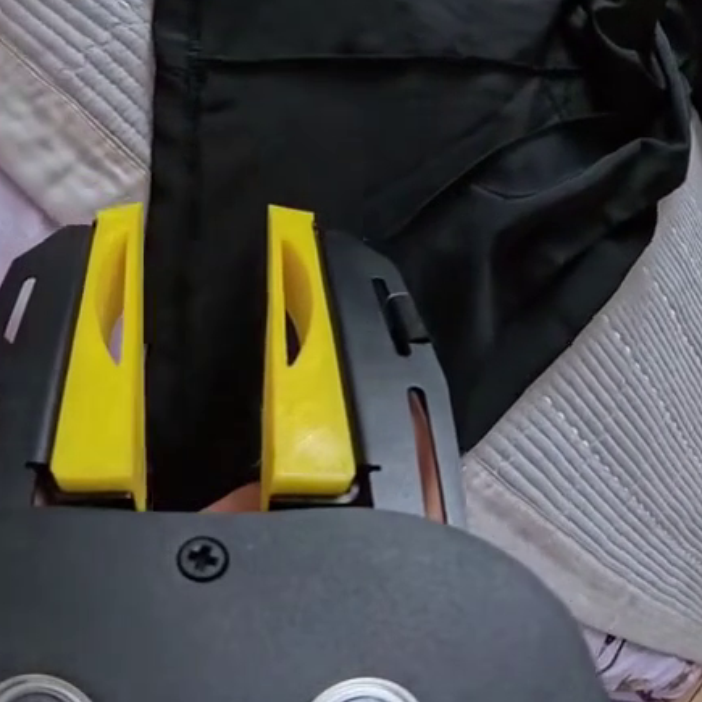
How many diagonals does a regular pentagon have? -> A regular pentagon has five diagonals.
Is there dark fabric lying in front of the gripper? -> Yes, a piece of black fabric lies in front of it.
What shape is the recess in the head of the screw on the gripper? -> A cross.
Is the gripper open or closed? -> The gripper is open, with a gap between its jaws.
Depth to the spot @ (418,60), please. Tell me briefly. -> Close to 0.26 metres.
